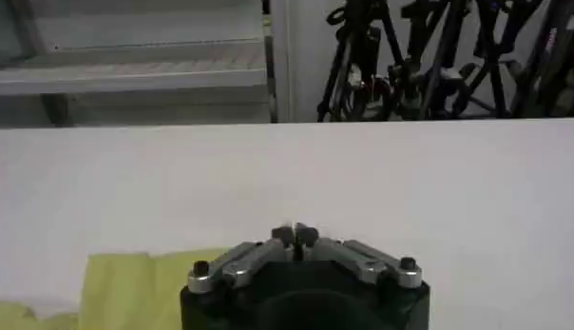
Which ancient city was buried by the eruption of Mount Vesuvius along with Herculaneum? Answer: Pompeii was buried along with Herculaneum in AD 79.
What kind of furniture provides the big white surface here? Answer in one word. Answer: Table
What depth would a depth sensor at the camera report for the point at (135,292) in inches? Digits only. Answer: 7.5
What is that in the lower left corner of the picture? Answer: A piece of yellow-green fabric
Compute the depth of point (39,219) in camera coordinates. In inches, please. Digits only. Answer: 10.0
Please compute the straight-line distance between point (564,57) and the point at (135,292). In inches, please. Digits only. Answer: 46.3
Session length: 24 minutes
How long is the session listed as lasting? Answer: 24 minutes
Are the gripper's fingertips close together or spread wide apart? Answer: The fingertips are close together.
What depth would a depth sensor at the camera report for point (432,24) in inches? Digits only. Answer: 35.2
